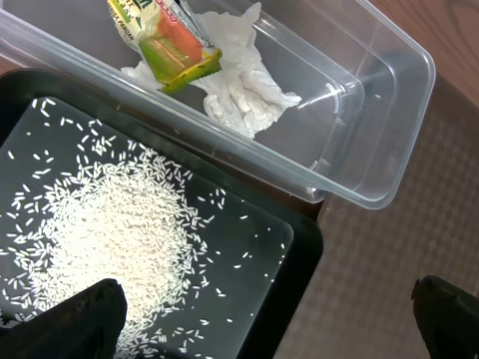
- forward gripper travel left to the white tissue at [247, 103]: 0.199m.
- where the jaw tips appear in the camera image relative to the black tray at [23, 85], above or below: Below.
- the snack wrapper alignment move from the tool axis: Left by 0.073m, then up by 0.067m.
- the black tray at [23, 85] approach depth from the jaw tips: 0.168m.
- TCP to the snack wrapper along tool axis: 0.176m.
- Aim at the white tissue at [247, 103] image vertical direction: Up.
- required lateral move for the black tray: Left.
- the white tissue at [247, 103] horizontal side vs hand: Left.
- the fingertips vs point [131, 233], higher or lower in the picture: Lower.
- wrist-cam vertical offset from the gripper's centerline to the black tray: Up by 0.032m.
